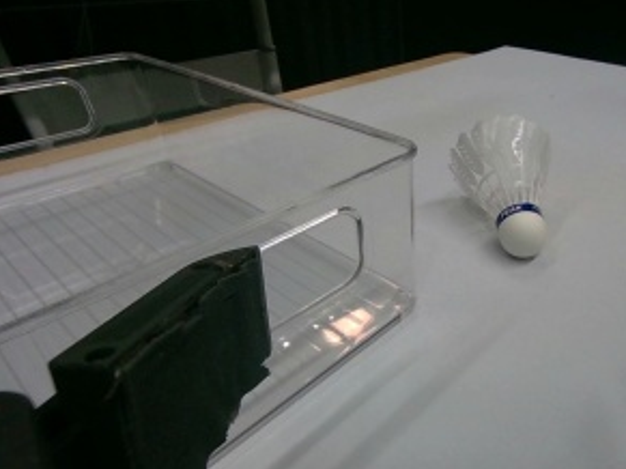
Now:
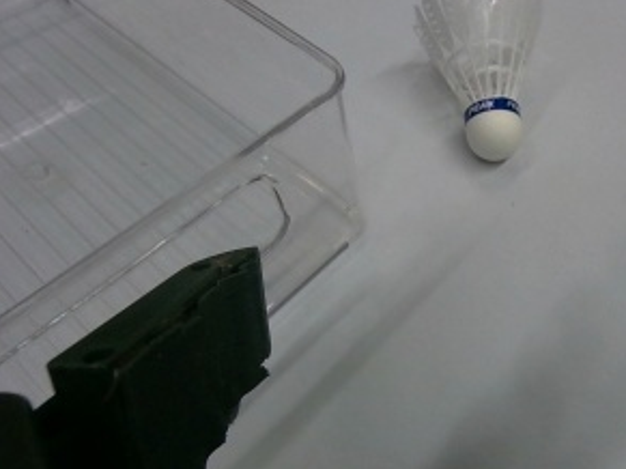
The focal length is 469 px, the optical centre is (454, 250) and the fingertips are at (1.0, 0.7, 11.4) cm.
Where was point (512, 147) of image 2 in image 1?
[539, 245]
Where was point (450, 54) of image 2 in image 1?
[482, 177]
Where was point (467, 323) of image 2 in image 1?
[518, 379]
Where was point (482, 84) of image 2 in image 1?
[510, 196]
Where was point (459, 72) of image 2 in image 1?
[490, 190]
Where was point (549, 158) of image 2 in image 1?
[572, 256]
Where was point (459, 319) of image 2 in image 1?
[509, 376]
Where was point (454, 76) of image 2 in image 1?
[486, 194]
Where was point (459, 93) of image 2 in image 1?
[490, 209]
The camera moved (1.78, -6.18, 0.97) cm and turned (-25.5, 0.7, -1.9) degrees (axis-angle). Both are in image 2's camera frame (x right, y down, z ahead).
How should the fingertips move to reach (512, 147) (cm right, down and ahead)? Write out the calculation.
In image 1: (539, 245)
Lens distortion: small
Without the rotation = (539, 245) rotated by (25.5, -0.7, 1.9) degrees = (546, 24)
Disparity in y = 24 − 147 = -123 px
Pixels from centre = 24 − 250 = -226 px
Depth = (focal length × move down − pixels from centre × move ahead) ÷ disparity = (469 × (-6.18) − (-226) × 0.97) ÷ (-123) = (-2898.42 − (-219.22)) ÷ (-123) = -2679.2 ÷ (-123) = 21.8 cm
Right of the camera = (x − centre x) × depth ÷ focal length = (512 − 454) × 21.8 ÷ 469 = 2.7 cm
Down from the camera = (y − centre y) × depth ÷ focal length = (147 − 250) × 21.8 ÷ 469 = -4.8 cm
From the fingertips = (right, down, depth) − fingertips = (2.7, -4.8, 21.8) − (1.0, 0.7, 11.4) = (1.7, -5.5, 10.4) cm
Between the fingers? no
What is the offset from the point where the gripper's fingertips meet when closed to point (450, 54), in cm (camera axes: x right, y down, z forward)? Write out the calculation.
In image 1: (482, 177)
Lens distortion: small
Without the rotation = (482, 177) rotated by (25.5, -0.7, 1.9) degrees = (488, -69)
Disparity in y = -69 − 54 = -123 px
Pixels from centre = -69 − 250 = -319 px
Depth = (focal length × move down − pixels from centre × move ahead) ÷ disparity = (469 × (-6.18) − (-319) × 0.97) ÷ (-123) = (-2898.42 − (-309.43)) ÷ (-123) = -2588.99 ÷ (-123) = 21.0 cm
Right of the camera = (x − centre x) × depth ÷ focal length = (450 − 454) × 21.0 ÷ 469 = -0.2 cm
Down from the camera = (y − centre y) × depth ÷ focal length = (54 − 250) × 21.0 ÷ 469 = -8.8 cm
From the fingertips = (right, down, depth) − fingertips = (-0.2, -8.8, 21.0) − (1.0, 0.7, 11.4) = (-1.2, -9.5, 9.6) cm
Between the fingers? no
